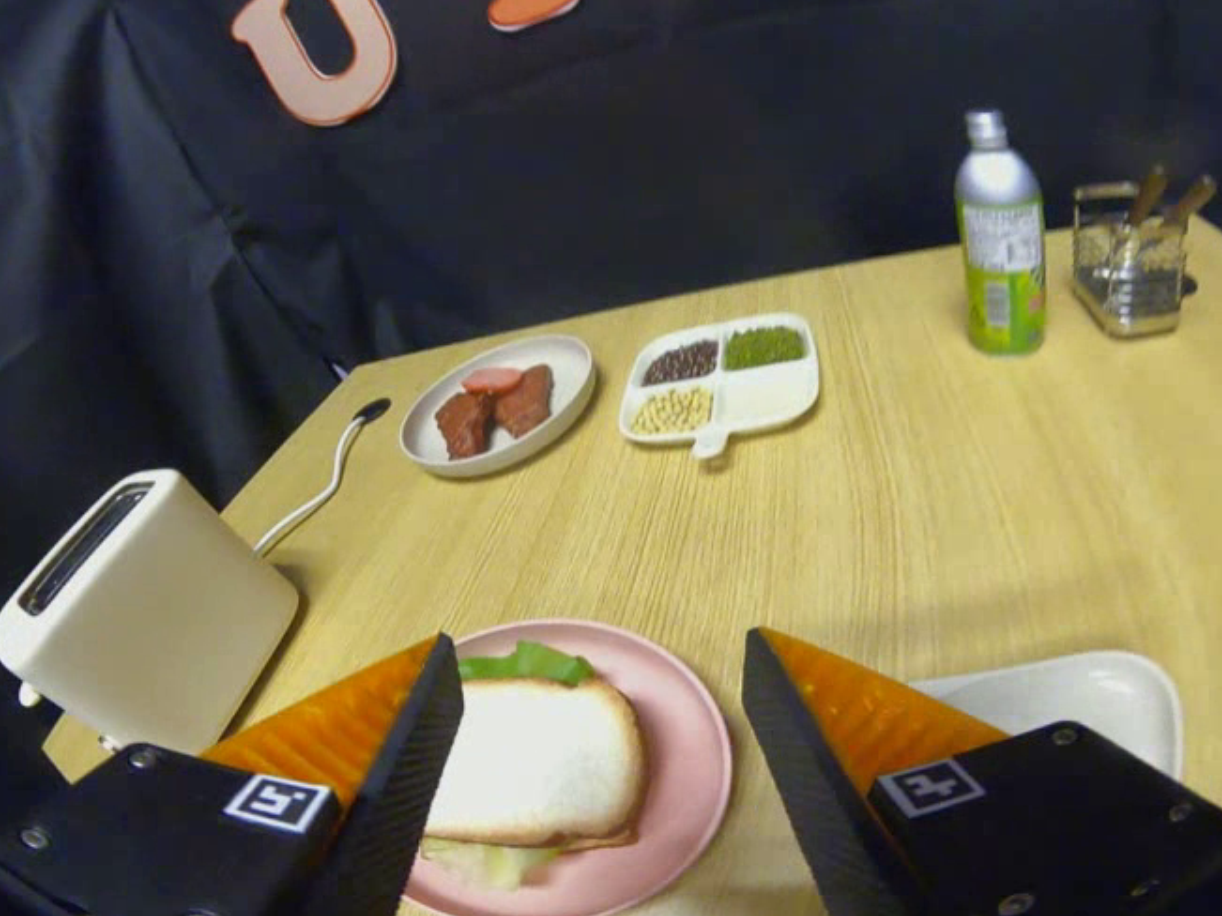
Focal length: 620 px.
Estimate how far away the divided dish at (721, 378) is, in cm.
50.3
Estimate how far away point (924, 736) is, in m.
0.08
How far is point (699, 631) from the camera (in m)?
0.30
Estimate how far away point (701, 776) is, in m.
0.21
